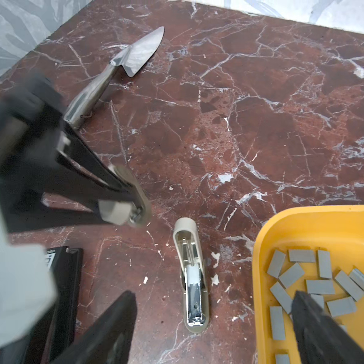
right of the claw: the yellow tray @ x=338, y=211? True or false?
true
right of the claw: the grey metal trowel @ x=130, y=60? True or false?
false
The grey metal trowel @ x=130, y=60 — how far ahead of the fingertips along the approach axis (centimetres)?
Around 38.9 centimetres forward.
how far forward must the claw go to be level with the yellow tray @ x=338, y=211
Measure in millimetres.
Something like 97 millimetres.
